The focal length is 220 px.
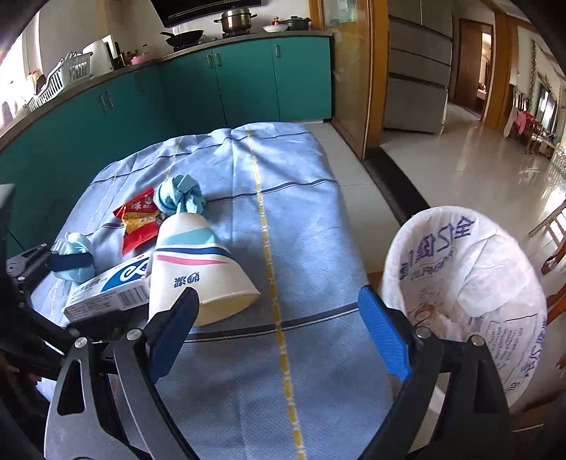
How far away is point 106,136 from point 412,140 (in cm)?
201.9

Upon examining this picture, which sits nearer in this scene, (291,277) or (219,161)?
(291,277)

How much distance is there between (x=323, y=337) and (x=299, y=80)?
1.665 metres

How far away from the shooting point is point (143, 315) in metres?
0.162

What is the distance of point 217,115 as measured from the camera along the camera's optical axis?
1.462 meters

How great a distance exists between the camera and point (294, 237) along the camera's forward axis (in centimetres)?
21.1

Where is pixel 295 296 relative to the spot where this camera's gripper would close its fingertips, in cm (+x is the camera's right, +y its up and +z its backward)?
(1.1, -1.8, -4.1)

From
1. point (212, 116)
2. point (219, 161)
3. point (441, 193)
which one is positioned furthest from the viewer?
point (212, 116)

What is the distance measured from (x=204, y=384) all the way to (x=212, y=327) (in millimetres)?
48

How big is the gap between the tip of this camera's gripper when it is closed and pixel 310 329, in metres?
0.048

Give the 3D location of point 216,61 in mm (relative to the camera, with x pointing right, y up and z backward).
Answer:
(-448, 1176, -1144)

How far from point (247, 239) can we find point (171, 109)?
1.676m

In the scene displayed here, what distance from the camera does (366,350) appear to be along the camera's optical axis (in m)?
0.132

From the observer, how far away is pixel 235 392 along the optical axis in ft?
0.393

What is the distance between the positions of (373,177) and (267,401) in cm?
115.3

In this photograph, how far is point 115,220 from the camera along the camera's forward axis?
0.834 ft

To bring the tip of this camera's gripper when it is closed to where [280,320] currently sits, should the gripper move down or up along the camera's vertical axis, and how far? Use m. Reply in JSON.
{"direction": "down", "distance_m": 0.033}

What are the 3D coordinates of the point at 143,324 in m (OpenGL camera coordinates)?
(-0.124, -0.086, -0.155)

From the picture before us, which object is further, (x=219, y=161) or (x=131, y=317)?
(x=219, y=161)

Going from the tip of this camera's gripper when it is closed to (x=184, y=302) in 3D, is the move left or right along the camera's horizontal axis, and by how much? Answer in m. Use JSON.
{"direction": "left", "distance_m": 0.046}

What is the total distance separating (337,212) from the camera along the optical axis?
0.736 ft

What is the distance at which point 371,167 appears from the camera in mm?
1132

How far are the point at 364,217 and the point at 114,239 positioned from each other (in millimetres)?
894

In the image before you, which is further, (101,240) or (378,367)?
(101,240)

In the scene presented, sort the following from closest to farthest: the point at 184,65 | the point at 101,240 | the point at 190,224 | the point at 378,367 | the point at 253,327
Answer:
the point at 378,367
the point at 253,327
the point at 190,224
the point at 101,240
the point at 184,65

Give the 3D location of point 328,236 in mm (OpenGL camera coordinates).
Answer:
(46, -7, -205)

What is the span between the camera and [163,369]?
62mm
